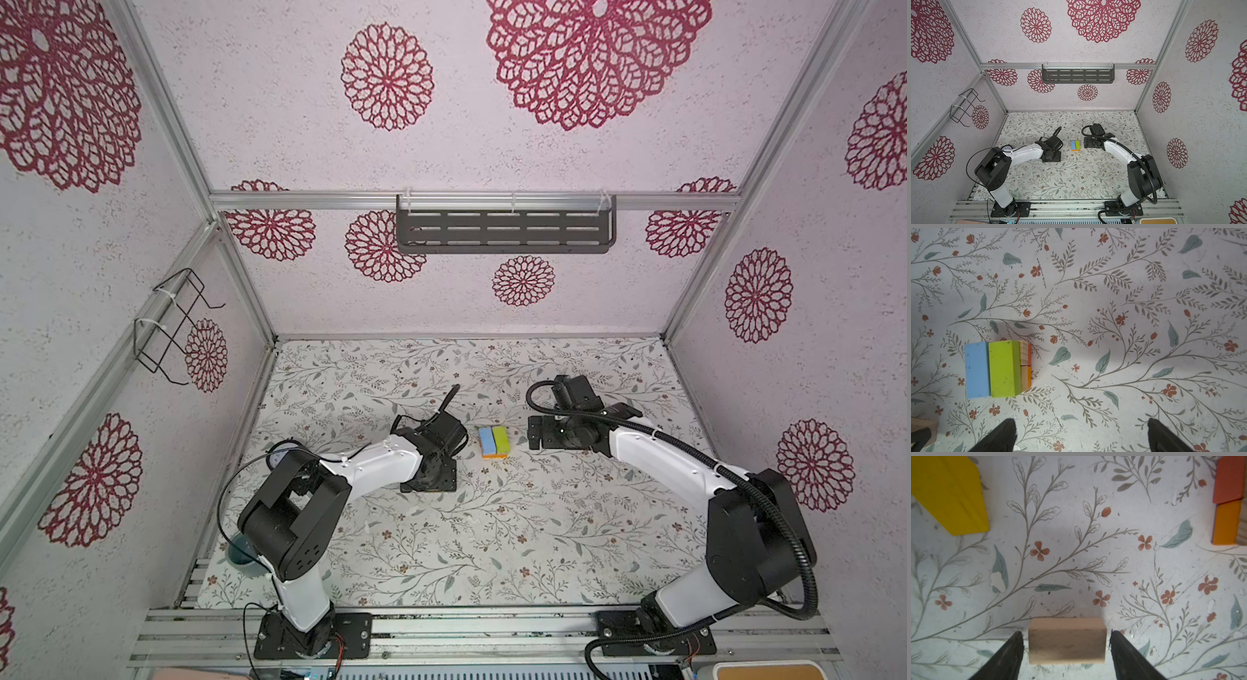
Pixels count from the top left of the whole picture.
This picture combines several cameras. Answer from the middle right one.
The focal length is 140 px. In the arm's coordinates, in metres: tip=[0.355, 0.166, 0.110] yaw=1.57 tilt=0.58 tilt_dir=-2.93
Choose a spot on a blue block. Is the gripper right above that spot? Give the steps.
Blue block: pixel (976, 369)
Spot straight below the gripper: (1090, 396)
Offset right in the picture ≈ -0.129 m
Offset up in the picture ≈ 0.035 m
Picture right, in the arm's axes = (cos(yaw), sin(yaw)) = (cos(1.57), sin(1.57)) = (0.001, 1.000)
Picture up, in the arm's axes = (-sin(yaw), cos(yaw)) = (-1.000, 0.001)
Move = offset right × picture right + offset up × picture up = -0.129 × (0.001, 1.000) + 0.035 × (-1.000, 0.001) = (-0.035, -0.129) m
New position = tip + move = (0.355, 0.166) + (-0.035, -0.129) = (0.320, 0.037) m
Length of the move = √((-0.035)² + (-0.129)²) = 0.134 m
Lined up (within 0.02 m)? 0.134 ≥ 0.02, so no
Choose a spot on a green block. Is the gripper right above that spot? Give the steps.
Green block: pixel (1003, 369)
Spot straight below the gripper: (1090, 396)
Offset right in the picture ≈ -0.095 m
Offset up in the picture ≈ 0.035 m
Picture right, in the arm's axes = (cos(yaw), sin(yaw)) = (cos(1.57), sin(1.57)) = (0.001, 1.000)
Picture up, in the arm's axes = (-sin(yaw), cos(yaw)) = (-1.000, 0.001)
Move = offset right × picture right + offset up × picture up = -0.095 × (0.001, 1.000) + 0.035 × (-1.000, 0.001) = (-0.035, -0.095) m
New position = tip + move = (0.355, 0.166) + (-0.035, -0.095) = (0.320, 0.071) m
Length of the move = √((-0.035)² + (-0.095)²) = 0.101 m
Lined up (within 0.02 m)? 0.101 ≥ 0.02, so no
